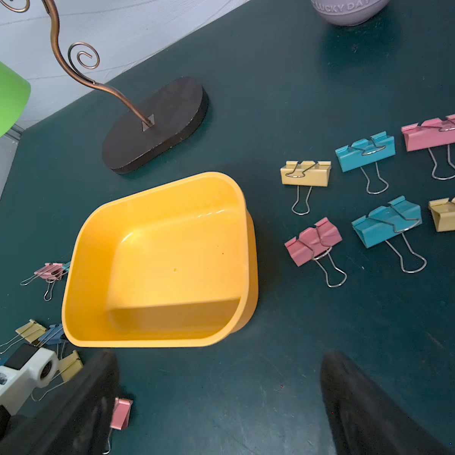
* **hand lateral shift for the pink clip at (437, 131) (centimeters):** 23 to the right
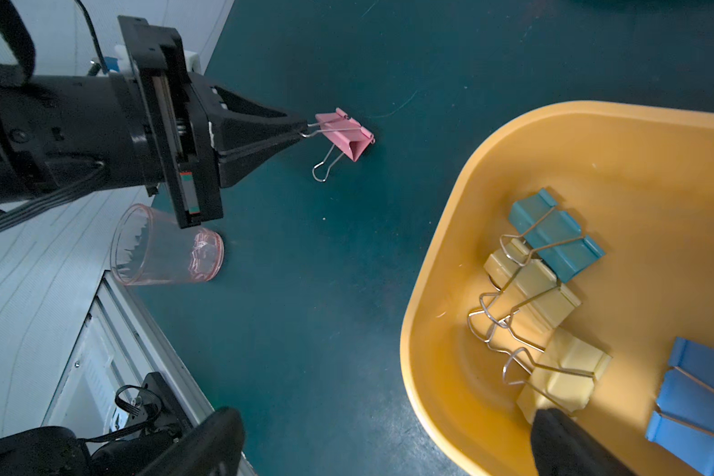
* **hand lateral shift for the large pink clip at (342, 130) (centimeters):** 3 to the left
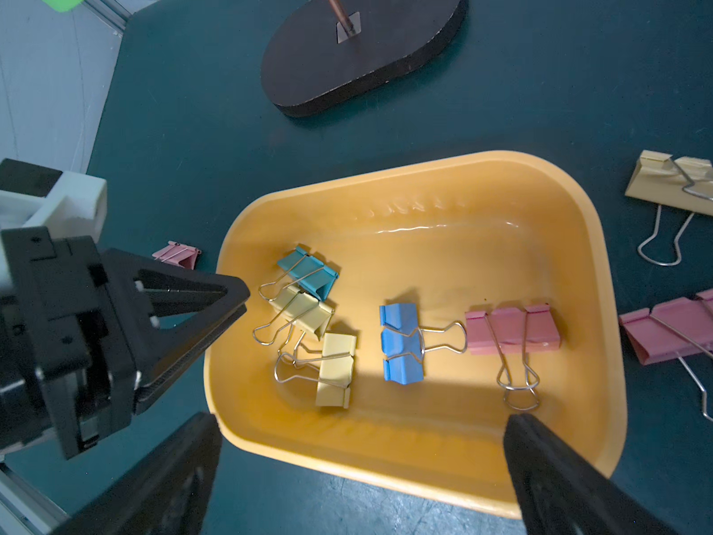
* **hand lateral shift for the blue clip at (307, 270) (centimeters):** 4 to the left
